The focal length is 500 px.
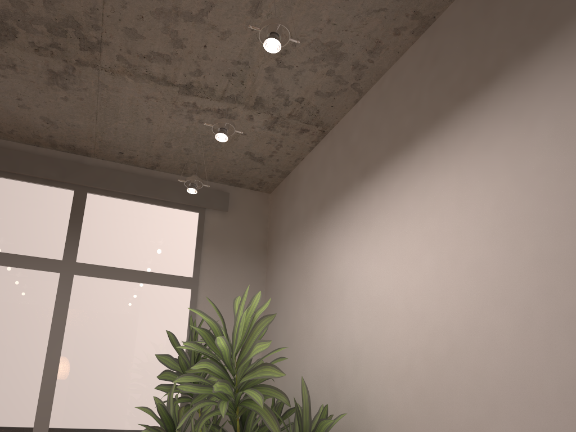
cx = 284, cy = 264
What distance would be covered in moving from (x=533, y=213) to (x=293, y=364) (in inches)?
86.6

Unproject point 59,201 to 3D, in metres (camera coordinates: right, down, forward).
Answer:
(-1.79, -0.50, 3.95)

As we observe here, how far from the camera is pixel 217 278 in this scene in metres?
4.29

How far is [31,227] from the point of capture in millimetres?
3825

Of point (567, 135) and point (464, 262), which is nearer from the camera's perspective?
point (567, 135)

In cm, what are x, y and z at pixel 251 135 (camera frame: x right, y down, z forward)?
(-24, -95, 367)

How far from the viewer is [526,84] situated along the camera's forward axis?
1.88 m

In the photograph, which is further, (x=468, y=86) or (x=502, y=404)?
(x=468, y=86)

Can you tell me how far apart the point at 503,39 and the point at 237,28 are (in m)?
1.33

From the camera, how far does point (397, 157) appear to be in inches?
105

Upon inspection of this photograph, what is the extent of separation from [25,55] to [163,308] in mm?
2021

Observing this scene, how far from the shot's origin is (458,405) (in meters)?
1.97

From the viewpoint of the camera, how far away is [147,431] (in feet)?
9.88

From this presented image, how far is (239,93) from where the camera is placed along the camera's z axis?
3.18 meters

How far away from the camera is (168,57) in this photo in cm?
287

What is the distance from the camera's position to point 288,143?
375 centimetres

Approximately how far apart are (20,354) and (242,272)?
1.82 meters

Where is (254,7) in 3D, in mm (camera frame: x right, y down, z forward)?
(-148, -1281, 2478)

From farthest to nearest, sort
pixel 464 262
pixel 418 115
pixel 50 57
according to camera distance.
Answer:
pixel 50 57 > pixel 418 115 > pixel 464 262

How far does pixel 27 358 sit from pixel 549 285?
3428 mm

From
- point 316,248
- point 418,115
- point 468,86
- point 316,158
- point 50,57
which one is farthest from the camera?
point 316,158

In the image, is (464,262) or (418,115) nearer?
(464,262)

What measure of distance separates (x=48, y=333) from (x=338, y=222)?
2300 millimetres
